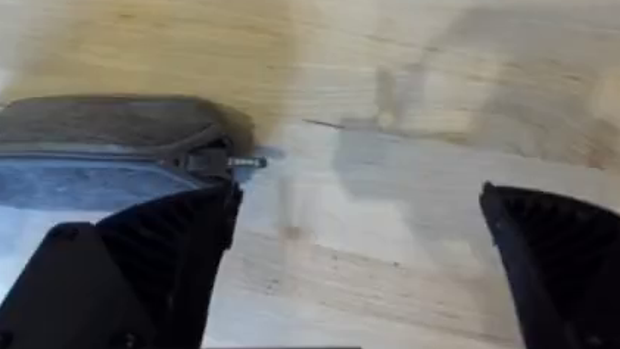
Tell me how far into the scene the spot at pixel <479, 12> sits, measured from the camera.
14.0 inches
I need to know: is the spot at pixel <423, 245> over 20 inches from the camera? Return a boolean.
false
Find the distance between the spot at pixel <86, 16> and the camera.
17.0 inches
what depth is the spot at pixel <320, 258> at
16.2 inches
